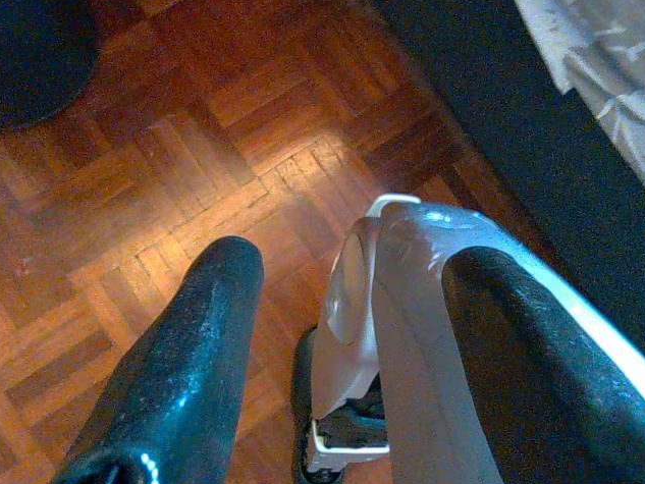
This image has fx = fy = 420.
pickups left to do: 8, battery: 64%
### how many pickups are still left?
8 pickups

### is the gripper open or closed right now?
it's open.

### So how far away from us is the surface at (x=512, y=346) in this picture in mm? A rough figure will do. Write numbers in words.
seventy-two millimetres

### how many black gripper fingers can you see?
there are two of them.

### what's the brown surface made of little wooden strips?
a parquet floor

